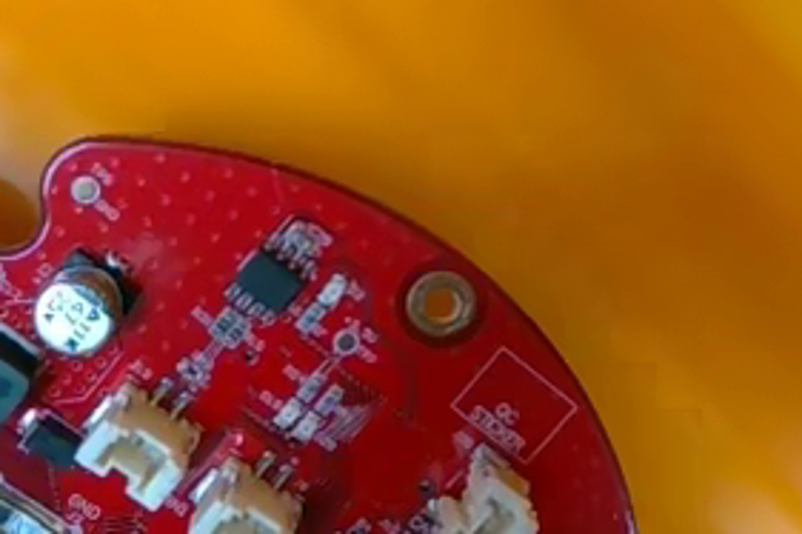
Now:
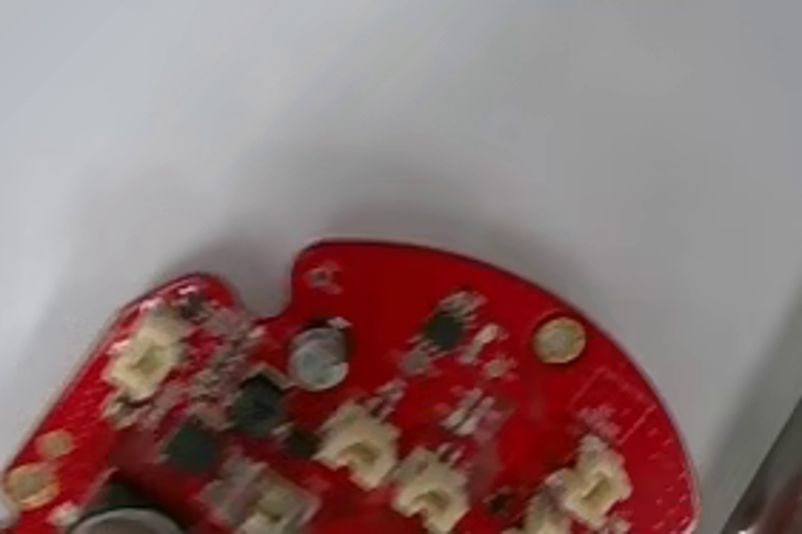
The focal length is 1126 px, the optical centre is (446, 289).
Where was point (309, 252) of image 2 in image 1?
moved
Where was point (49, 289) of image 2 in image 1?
out of view
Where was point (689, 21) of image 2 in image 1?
out of view
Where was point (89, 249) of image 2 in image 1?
out of view
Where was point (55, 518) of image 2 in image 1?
out of view
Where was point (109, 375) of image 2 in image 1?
out of view
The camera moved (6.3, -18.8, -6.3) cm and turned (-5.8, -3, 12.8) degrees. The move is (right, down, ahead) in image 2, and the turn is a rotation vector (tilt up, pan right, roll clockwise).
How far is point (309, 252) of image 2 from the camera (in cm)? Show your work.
In image 1: it moved, so can't triangulate
Depth: about 13.5 cm
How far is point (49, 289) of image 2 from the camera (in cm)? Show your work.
In image 1: out of view, so can't triangulate
Depth: about 14.2 cm
